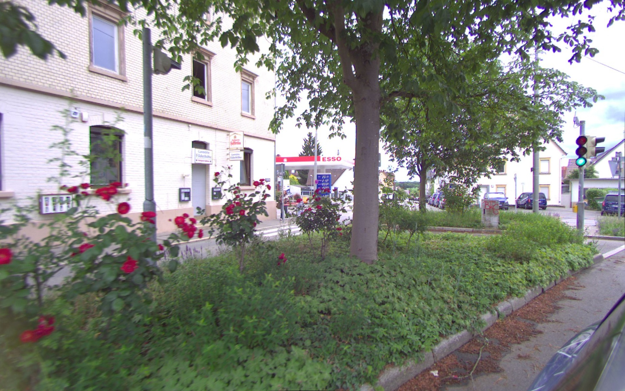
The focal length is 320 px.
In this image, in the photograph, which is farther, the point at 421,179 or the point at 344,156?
the point at 344,156

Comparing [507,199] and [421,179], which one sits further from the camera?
[507,199]

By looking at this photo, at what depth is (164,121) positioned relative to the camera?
11.9 meters

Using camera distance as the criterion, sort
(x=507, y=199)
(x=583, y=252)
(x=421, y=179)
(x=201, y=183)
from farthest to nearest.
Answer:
1. (x=507, y=199)
2. (x=421, y=179)
3. (x=201, y=183)
4. (x=583, y=252)

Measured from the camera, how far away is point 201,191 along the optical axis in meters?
13.9

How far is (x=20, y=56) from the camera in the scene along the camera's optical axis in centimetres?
157

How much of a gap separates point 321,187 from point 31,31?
178 inches

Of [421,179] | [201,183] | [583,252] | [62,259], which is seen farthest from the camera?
[421,179]

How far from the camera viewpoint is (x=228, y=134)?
49.0ft

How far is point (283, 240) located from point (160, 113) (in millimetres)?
7713

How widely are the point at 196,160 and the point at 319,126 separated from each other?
23.5 ft

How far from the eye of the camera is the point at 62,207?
8.80 meters

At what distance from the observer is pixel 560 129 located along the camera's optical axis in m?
10.6

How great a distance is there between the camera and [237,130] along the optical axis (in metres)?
15.4

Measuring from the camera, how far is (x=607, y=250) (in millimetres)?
7989

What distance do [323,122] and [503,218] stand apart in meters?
9.17

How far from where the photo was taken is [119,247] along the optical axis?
357 inches

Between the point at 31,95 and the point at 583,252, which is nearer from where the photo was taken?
the point at 583,252

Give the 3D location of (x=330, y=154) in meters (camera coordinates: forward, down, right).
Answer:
(36.91, -4.03, 2.52)

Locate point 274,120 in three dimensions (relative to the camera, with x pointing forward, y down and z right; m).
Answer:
(8.22, -1.75, -0.87)

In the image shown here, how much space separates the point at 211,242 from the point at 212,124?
5.73 metres

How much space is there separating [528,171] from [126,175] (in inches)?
1691

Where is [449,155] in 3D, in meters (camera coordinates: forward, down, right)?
(13.34, -1.42, 5.83)
